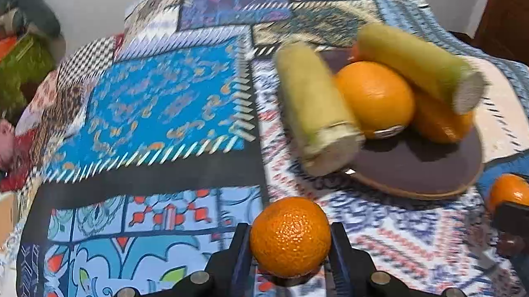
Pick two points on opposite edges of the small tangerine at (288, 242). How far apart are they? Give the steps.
Actual span: about 3.6 cm
Edges: (254, 258), (329, 223)
Span in the image = sqrt((329 - 254)^2 + (258 - 223)^2) = 83 px
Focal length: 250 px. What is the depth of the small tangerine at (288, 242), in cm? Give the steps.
Depth = focal length * actual span / span in the image = 250 * 3.6 / 83 = 10.8 cm
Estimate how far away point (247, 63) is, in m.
0.257
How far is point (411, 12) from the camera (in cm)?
42.1
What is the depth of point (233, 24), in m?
0.363
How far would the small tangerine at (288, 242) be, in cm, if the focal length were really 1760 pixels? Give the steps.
Depth = focal length * actual span / span in the image = 1760 * 3.6 / 83 = 76.3 cm
